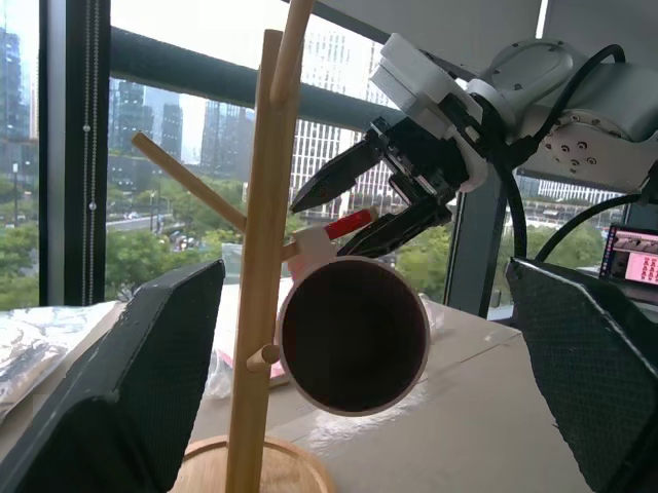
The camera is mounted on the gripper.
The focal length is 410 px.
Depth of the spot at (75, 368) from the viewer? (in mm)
60 millimetres
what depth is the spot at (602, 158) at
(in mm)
282 millimetres
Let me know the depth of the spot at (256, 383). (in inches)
9.5 inches
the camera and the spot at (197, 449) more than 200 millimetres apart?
yes
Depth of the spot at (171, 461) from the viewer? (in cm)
6.9 centimetres
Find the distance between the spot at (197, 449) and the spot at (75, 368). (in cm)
28.2 centimetres
